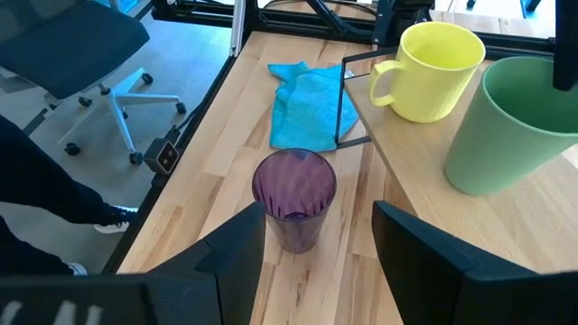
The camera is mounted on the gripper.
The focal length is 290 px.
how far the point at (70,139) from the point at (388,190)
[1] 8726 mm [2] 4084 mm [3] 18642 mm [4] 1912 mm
[4] 1912 mm
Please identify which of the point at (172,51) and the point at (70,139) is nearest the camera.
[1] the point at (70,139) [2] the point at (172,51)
[1] the point at (70,139)
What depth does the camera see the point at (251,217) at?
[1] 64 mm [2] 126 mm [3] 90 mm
[3] 90 mm
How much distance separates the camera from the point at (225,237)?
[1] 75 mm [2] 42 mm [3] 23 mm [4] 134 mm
[1] 75 mm
